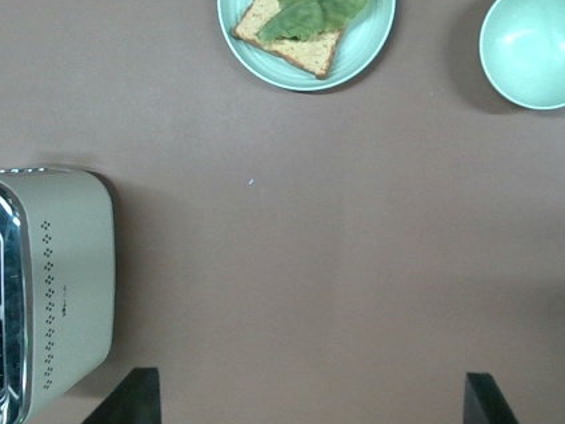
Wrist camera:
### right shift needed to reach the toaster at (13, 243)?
No.

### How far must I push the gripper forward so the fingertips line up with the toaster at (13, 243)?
Approx. 0.290 m.

